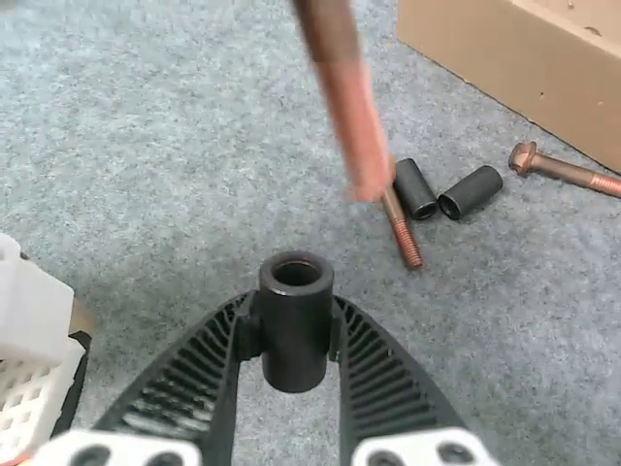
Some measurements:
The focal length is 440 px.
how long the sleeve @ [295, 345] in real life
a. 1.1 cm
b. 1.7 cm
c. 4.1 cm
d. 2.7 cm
c
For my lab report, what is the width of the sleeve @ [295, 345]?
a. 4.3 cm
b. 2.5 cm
b
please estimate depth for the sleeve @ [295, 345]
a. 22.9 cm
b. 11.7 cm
b
